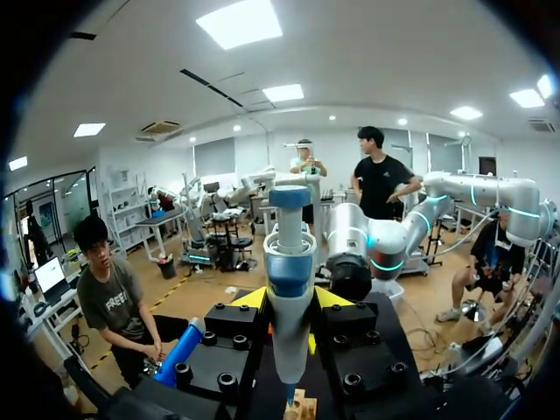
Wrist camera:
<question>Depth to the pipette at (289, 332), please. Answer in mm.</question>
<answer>95 millimeters</answer>
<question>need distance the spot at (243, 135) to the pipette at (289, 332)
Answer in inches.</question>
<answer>228.6 inches</answer>
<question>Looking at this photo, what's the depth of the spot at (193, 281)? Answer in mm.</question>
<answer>2179 millimeters</answer>
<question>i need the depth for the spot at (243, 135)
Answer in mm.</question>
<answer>5108 millimeters</answer>
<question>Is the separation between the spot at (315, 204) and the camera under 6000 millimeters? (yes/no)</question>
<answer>yes</answer>
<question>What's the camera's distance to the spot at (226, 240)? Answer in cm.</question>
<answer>268.6 centimeters</answer>
